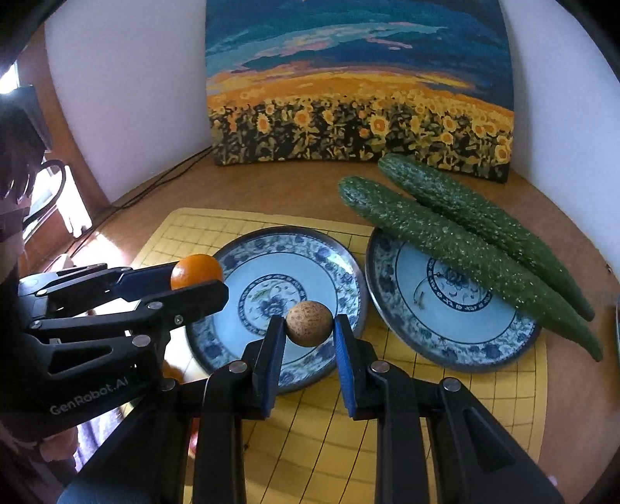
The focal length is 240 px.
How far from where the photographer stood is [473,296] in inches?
6.45

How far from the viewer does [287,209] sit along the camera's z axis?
27.3 cm

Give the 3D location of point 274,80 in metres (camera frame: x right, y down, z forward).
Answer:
(-0.053, -0.266, 0.277)

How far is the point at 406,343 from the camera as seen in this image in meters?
0.14

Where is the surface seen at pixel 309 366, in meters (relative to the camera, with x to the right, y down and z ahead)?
(-0.001, 0.071, 0.148)

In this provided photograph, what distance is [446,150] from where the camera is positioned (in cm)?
27.6

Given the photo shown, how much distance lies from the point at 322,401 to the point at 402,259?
5.16 inches

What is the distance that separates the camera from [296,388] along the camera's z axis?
0.13 meters

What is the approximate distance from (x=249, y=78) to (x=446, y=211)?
334 millimetres

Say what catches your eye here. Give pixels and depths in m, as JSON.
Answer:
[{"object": "brown fruit", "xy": [310, 323], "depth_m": 0.111}]

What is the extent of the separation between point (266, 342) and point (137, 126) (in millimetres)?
510

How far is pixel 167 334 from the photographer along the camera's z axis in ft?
0.29

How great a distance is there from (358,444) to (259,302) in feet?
0.43

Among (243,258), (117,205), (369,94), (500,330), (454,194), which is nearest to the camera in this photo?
(500,330)

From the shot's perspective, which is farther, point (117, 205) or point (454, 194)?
point (117, 205)

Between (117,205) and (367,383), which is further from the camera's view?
(117,205)

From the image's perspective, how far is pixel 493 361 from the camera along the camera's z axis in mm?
119

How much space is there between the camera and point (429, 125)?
26.4 centimetres
